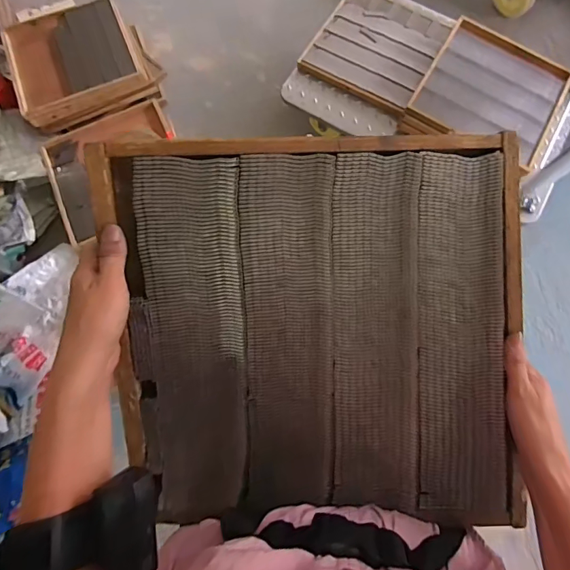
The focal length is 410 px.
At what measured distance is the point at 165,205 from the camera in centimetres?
36.7

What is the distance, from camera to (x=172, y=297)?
40.5 cm

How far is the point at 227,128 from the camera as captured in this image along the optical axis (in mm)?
1575

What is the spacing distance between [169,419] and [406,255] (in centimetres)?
29.0

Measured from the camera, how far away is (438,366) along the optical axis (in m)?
0.42

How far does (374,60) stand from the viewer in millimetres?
1233

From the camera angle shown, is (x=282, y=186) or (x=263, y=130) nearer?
(x=282, y=186)

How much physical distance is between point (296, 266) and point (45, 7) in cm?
192.8

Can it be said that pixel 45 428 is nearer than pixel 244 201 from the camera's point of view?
Yes

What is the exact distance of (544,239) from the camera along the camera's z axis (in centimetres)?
128.7

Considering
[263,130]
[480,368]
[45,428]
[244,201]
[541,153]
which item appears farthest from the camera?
[263,130]

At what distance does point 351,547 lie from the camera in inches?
14.32

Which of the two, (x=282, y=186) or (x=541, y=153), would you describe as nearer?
(x=282, y=186)

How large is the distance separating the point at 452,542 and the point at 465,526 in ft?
0.15

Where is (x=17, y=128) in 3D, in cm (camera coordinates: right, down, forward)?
(-91.6, -55.4, 144.6)

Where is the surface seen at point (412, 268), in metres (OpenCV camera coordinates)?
(0.129, -0.020, 0.403)

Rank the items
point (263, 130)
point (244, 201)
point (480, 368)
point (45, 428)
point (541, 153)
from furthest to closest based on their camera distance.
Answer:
point (263, 130), point (541, 153), point (480, 368), point (244, 201), point (45, 428)

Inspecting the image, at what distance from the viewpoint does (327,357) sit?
17.16 inches

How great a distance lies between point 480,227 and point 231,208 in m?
0.25

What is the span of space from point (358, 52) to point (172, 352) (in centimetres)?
122.9

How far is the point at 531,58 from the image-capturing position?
1.12 m

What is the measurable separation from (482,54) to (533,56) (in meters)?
0.18

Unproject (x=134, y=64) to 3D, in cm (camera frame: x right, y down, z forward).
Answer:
(-52.2, -78.1, 138.6)
